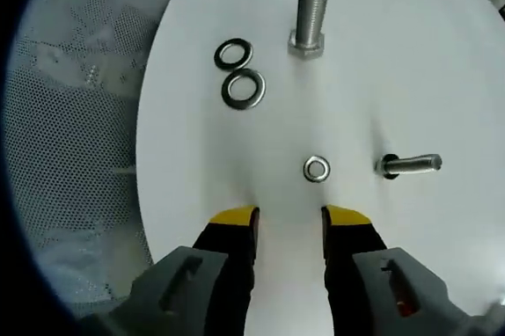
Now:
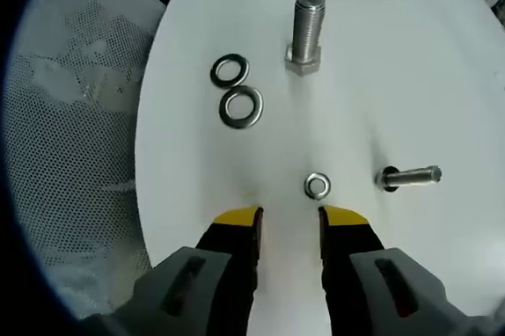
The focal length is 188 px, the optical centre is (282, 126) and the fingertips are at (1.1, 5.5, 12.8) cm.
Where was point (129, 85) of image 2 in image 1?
[133, 71]
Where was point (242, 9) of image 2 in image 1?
out of view
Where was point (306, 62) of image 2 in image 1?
[310, 47]
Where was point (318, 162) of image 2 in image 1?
[318, 145]
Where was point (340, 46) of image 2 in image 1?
[342, 34]
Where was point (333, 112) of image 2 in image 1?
[334, 97]
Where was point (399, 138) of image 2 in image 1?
[400, 126]
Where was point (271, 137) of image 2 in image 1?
[272, 119]
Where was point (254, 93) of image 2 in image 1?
[257, 76]
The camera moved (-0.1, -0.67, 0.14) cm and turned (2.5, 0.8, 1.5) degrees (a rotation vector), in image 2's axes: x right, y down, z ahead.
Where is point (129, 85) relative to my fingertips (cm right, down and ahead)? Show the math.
Same point in image 1: (133, 71)
Lens distortion: too large to triangulate
Depth ≈ 17.7 cm
Right of the camera ≈ -19.7 cm
Down from the camera ≈ -5.2 cm
Offset = (right, down, depth) - fingertips = (-19.7, -5.2, 17.7) - (1.1, 5.5, 12.8) = (-20.8, -10.7, 4.9) cm
If I closed now, would that point be between the fingertips? no
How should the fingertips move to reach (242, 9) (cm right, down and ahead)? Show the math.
Same point in image 1: out of view, so can't triangulate
Depth ≈ 18.2 cm
Right of the camera ≈ -4.6 cm
Down from the camera ≈ -13.5 cm
Offset = (right, down, depth) - fingertips = (-4.6, -13.5, 18.2) - (1.1, 5.5, 12.8) = (-5.7, -19.0, 5.4) cm
If I closed now, would that point be between the fingertips? no
